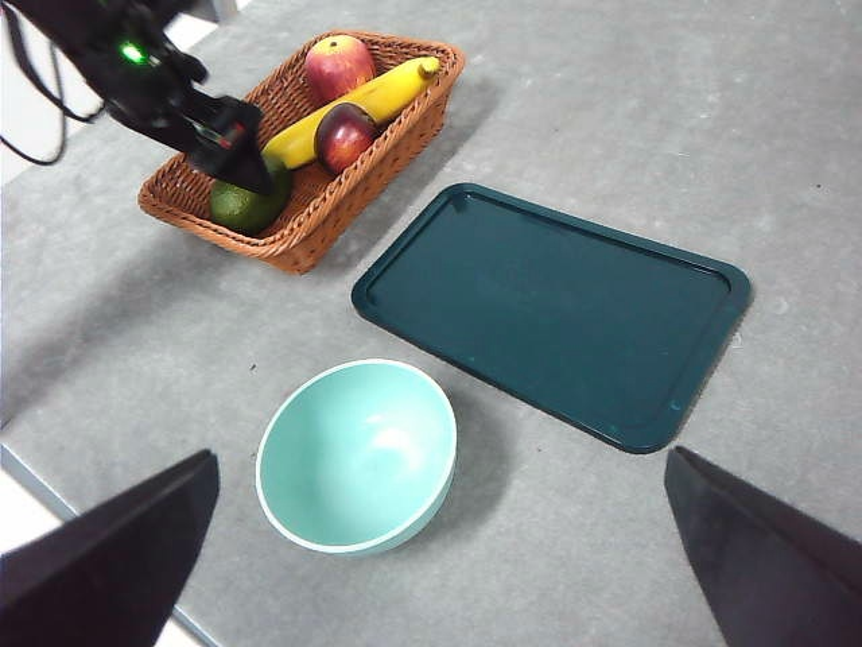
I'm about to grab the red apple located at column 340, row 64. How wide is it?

6.8 centimeters

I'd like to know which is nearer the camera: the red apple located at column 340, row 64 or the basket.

The basket

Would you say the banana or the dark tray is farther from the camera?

The banana

